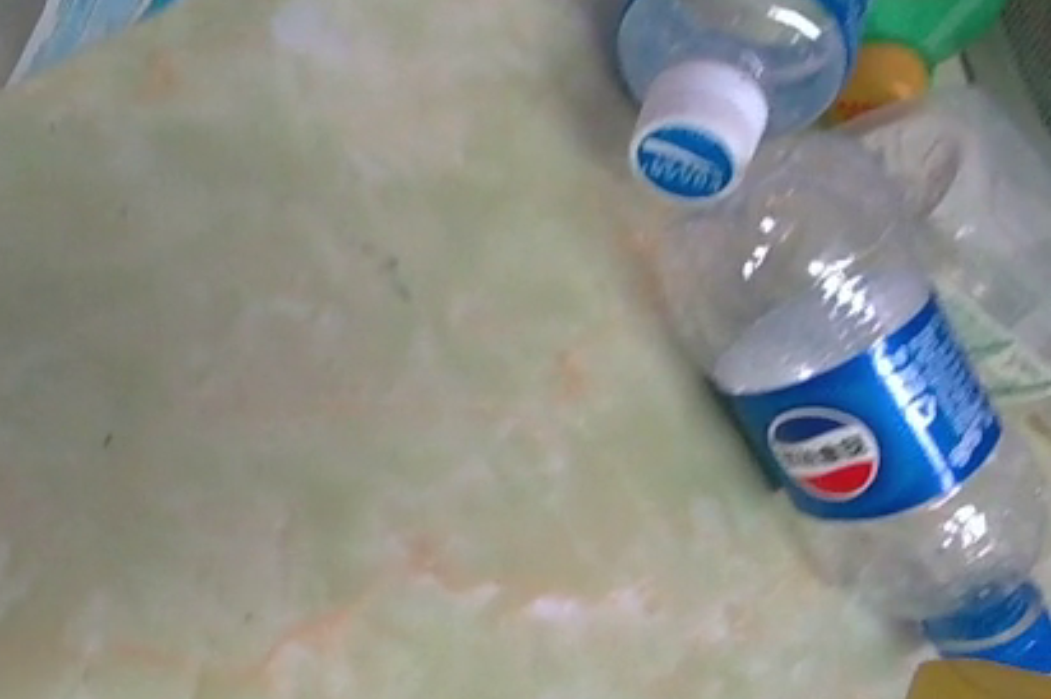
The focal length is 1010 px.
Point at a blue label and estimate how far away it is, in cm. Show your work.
Pixel: (889, 429)
Opposite edges: (778, 474), (976, 380)
Apparent size = √((976 − 778)² + (474 − 380)²) = 219 px
Physical size ≈ 5.2 cm
Depth = focal length × physical size ÷ apparent size = 1010 × 5.2 ÷ 219 = 24.0 cm
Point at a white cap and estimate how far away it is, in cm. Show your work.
Pixel: (702, 123)
Opposite edges: (671, 198), (724, 65)
Apparent size = √((724 − 671)² + (198 − 65)²) = 143 px
Physical size ≈ 3.5 cm
Depth = focal length × physical size ÷ apparent size = 1010 × 3.5 ÷ 143 = 24.7 cm
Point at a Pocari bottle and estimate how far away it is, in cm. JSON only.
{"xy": [741, 21], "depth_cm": 25.3}
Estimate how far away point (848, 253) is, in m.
0.235
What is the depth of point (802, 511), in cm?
26.7
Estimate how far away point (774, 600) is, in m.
0.269
